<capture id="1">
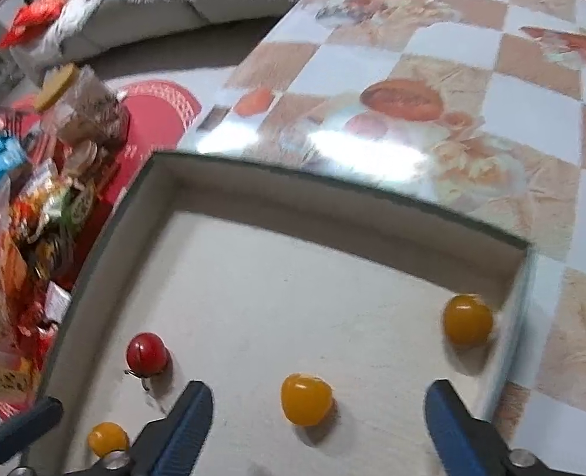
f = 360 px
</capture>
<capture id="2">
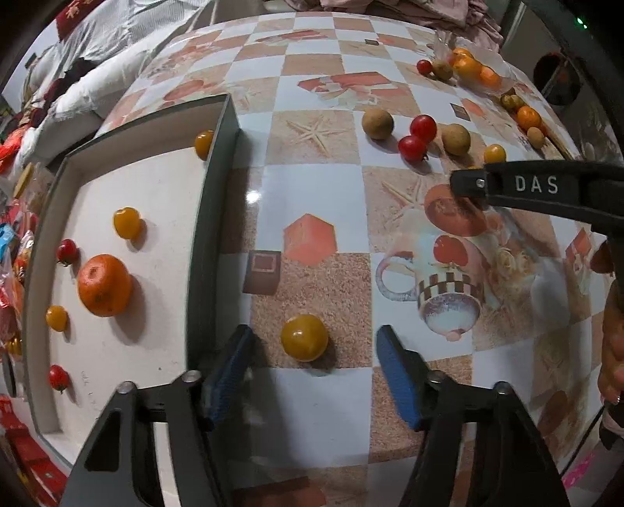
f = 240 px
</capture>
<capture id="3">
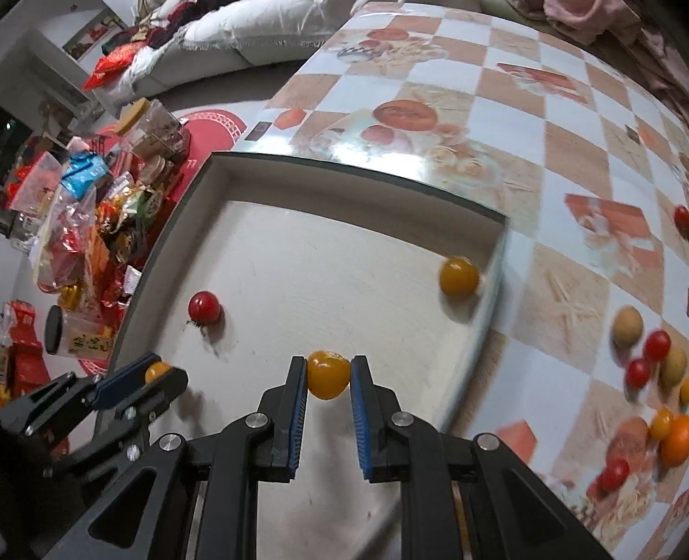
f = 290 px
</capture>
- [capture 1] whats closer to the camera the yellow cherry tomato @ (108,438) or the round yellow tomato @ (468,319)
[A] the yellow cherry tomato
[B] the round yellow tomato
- B
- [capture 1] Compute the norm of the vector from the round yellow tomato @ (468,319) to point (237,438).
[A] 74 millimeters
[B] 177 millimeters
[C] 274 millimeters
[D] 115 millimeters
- D
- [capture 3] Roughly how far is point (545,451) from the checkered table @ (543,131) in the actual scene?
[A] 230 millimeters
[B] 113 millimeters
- A
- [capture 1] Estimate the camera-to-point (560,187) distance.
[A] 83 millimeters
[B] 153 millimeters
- B
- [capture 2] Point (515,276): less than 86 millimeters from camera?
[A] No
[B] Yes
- A
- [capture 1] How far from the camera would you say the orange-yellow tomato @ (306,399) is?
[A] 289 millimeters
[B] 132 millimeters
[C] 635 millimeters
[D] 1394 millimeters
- B
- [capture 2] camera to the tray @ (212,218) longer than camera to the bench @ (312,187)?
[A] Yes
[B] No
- B
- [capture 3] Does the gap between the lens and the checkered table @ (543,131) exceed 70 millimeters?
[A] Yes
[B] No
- A
